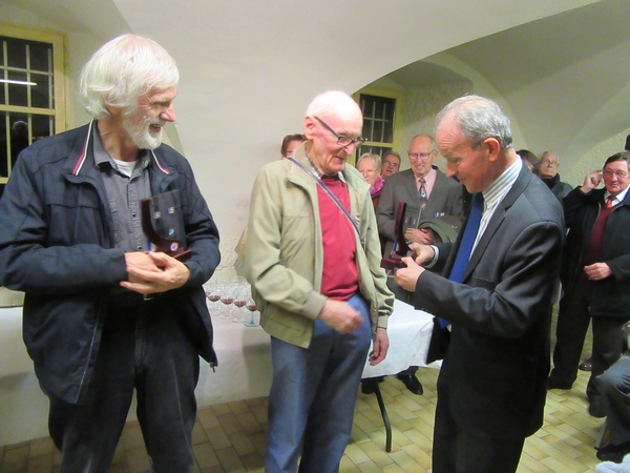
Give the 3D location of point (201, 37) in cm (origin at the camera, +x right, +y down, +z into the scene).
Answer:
(-71, -125, 270)

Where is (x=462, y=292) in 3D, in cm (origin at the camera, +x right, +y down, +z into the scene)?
(42, 16, 123)

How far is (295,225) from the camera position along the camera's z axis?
147 centimetres

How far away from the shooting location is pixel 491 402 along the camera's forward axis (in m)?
1.26

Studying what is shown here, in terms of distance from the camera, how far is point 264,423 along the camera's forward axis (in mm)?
2568

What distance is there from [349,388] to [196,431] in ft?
4.16

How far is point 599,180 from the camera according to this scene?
3.78m

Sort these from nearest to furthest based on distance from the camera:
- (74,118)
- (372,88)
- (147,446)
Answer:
(147,446) → (74,118) → (372,88)

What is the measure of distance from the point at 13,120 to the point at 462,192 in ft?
11.7

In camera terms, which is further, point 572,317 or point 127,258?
point 572,317

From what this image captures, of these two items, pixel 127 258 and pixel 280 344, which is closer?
pixel 127 258

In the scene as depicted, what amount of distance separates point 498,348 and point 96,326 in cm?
114

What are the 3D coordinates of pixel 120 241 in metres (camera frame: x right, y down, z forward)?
(-0.55, 0.01, 1.21)

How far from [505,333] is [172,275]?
93 centimetres

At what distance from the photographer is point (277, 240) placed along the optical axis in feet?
4.79

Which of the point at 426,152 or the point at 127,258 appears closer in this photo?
the point at 127,258

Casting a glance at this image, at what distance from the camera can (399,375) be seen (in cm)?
319

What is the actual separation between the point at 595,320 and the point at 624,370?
2.90 ft

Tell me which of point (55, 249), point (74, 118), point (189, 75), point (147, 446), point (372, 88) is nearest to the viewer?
point (55, 249)

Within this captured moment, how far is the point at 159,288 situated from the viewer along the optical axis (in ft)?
3.83

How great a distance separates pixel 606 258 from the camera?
2984 mm

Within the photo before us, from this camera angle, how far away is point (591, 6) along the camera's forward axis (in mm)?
3842

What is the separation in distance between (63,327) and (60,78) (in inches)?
126
